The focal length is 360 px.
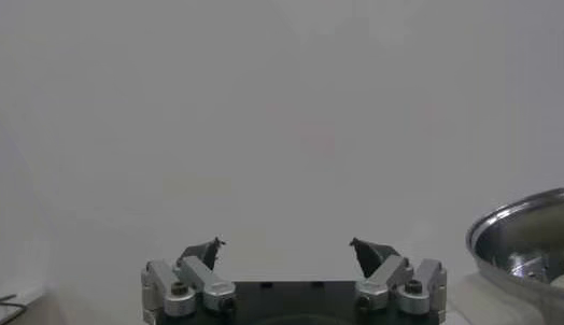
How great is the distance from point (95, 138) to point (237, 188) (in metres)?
0.253

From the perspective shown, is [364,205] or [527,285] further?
[364,205]

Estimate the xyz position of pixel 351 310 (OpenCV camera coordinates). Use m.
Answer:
(0.030, 0.064, 0.153)

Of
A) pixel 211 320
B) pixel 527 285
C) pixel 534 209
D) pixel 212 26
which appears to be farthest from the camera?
pixel 212 26

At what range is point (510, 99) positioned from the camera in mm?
573

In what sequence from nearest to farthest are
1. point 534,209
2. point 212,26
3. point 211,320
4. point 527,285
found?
1. point 211,320
2. point 527,285
3. point 534,209
4. point 212,26

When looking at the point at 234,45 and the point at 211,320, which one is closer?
the point at 211,320

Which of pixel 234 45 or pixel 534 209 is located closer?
pixel 534 209

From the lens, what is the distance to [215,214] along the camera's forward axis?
59.7 cm

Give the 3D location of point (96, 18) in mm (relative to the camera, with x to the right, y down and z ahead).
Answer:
(-299, -231, 556)

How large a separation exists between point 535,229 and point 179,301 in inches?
16.96

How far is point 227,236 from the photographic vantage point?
602mm

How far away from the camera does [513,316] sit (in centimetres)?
29.1

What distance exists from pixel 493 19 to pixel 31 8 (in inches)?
28.83

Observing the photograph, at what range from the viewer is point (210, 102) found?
1.880ft

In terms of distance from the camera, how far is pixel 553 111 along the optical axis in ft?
1.890

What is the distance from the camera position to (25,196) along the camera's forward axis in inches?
23.13

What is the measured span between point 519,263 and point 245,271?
1.303 feet

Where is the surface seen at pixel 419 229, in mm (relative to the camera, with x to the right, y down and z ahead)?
(230, 113, 603)

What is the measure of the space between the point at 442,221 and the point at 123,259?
0.551 m

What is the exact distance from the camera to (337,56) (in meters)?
0.564

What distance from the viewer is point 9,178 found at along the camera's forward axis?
0.583 metres

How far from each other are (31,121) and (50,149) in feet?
0.180
